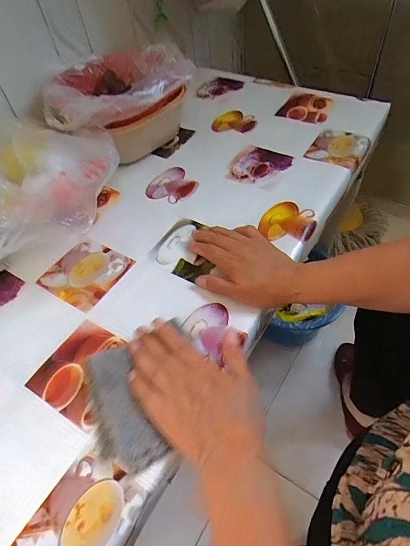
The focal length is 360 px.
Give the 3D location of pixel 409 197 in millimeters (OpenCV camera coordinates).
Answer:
(756, -278, 1322)

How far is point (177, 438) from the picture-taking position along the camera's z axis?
32.3 cm

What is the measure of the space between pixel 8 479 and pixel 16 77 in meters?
0.585

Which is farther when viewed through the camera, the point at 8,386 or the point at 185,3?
the point at 185,3

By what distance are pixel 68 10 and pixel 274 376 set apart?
0.885 m

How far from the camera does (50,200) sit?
1.456ft

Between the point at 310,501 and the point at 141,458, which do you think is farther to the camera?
the point at 310,501

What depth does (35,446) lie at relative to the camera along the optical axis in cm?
35.8

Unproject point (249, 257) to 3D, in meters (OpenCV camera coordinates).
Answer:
(0.053, -0.018, 0.430)

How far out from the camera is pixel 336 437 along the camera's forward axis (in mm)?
838

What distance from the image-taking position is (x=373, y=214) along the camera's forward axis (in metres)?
1.216

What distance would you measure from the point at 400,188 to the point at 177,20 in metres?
0.939

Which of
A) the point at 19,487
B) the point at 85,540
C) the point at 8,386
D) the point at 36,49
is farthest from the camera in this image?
the point at 36,49

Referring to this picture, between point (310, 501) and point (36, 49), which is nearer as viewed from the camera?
point (36, 49)

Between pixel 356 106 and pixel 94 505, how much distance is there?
0.767 m

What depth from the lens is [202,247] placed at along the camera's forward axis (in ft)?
1.564

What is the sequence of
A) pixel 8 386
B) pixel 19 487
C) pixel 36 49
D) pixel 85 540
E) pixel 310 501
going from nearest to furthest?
pixel 85 540
pixel 19 487
pixel 8 386
pixel 36 49
pixel 310 501

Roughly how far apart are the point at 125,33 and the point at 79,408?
0.733m

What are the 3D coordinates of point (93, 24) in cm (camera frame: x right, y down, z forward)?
(-21.4, -47.6, 68.3)

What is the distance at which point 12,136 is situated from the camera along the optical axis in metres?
0.473

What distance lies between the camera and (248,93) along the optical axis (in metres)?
0.752

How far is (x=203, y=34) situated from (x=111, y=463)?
0.993 metres

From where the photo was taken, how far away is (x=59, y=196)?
1.452 ft
